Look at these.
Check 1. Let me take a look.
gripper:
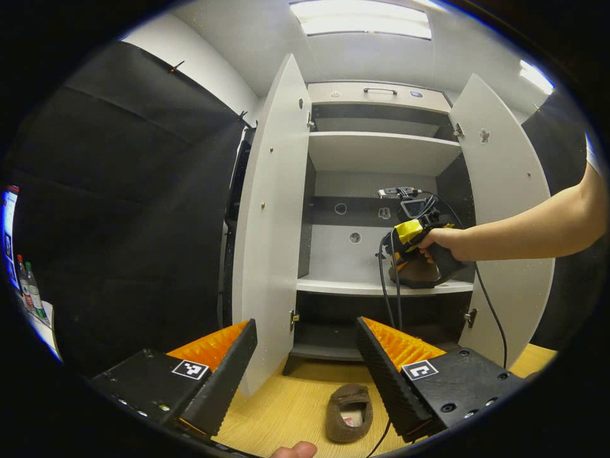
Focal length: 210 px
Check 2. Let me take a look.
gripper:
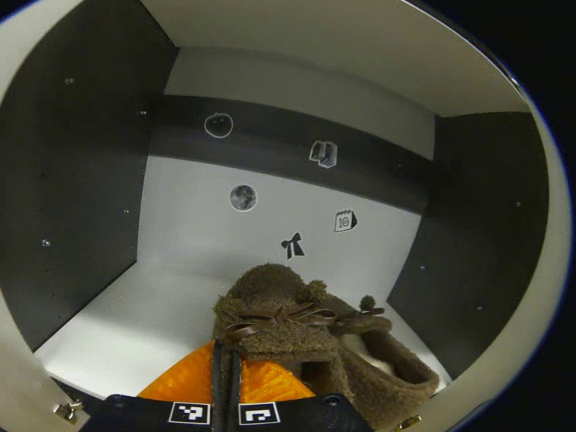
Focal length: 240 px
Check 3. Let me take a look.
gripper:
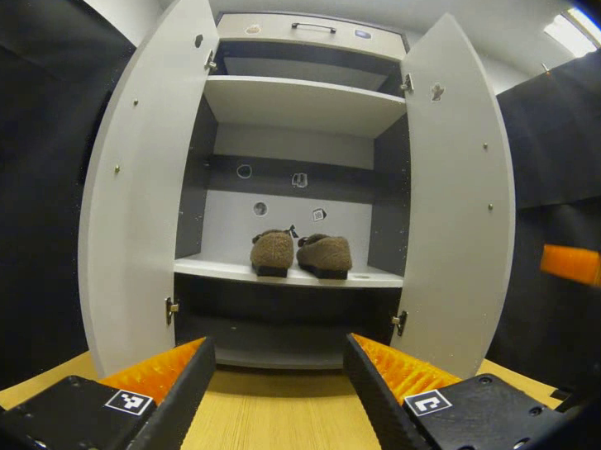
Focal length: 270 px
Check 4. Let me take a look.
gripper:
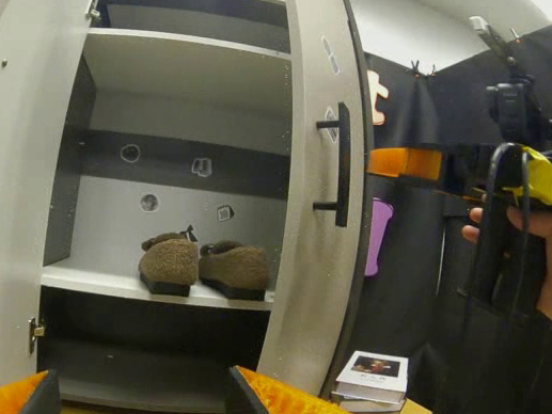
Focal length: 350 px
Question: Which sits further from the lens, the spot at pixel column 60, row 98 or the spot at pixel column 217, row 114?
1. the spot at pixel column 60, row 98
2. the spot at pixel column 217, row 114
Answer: 2

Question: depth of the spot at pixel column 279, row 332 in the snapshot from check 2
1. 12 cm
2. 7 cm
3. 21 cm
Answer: 1

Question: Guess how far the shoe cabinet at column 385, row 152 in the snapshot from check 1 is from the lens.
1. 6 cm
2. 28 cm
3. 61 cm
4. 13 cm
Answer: 3

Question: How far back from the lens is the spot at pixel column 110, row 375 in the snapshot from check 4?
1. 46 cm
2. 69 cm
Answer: 1

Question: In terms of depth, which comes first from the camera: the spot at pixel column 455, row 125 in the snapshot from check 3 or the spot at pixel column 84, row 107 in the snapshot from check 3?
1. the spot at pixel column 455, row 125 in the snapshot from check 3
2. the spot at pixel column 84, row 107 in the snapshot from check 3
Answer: 1

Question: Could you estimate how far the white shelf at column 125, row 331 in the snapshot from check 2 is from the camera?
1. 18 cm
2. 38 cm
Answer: 1

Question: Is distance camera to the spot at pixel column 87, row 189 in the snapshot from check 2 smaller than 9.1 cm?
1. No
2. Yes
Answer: 1

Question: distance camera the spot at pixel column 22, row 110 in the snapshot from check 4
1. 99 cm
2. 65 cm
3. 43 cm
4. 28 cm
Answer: 4

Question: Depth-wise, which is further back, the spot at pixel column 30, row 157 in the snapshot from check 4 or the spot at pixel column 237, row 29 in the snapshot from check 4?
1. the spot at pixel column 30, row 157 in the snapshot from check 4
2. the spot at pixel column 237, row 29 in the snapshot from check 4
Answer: 2

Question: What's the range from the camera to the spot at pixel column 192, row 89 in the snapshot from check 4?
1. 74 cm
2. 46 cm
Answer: 1

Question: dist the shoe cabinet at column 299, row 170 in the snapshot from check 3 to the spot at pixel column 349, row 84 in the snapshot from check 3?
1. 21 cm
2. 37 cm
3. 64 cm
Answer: 2

